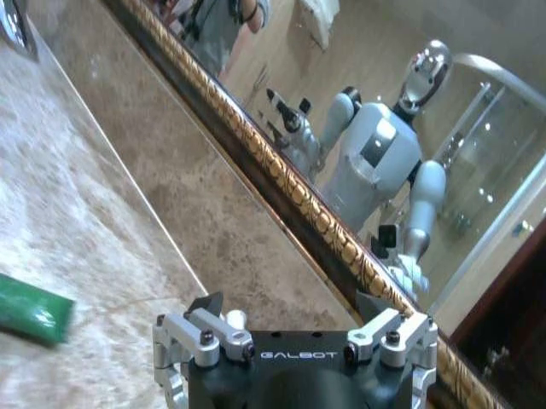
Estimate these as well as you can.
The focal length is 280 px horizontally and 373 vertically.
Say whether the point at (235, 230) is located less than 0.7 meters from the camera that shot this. yes
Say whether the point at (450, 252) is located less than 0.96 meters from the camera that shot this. no
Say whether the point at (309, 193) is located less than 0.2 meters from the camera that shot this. no
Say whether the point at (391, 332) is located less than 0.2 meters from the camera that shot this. yes
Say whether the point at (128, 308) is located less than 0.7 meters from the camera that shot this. yes
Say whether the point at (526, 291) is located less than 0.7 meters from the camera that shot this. no
